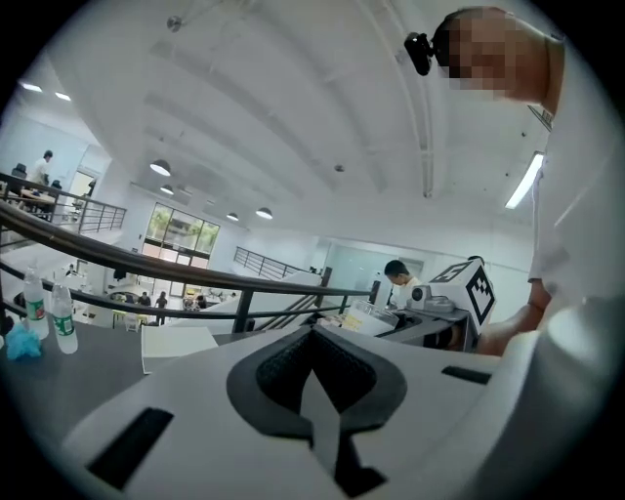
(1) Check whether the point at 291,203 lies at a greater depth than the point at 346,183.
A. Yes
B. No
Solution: A.
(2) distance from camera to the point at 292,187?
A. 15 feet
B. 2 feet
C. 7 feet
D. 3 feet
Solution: A.
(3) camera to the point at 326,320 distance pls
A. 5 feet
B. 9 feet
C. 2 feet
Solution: A.
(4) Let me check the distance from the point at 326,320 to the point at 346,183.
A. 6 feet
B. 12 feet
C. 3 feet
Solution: B.
